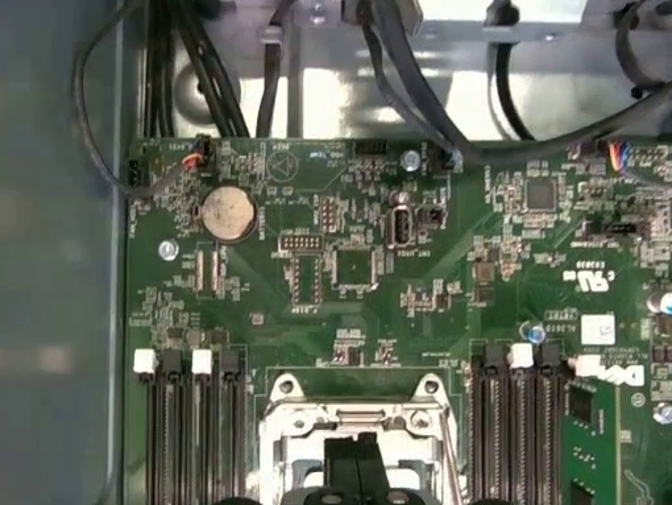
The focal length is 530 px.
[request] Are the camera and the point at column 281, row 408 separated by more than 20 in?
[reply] No
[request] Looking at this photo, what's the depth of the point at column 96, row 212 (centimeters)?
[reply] The depth is 18.1 cm.
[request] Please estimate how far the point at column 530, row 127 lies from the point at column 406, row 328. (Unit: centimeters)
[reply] Roughly 10.0 cm.
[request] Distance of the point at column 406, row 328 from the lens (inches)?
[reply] 8.0 in or so.
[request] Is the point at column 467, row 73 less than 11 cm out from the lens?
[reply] No
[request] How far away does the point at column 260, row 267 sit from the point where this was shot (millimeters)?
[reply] The depth is 202 mm.
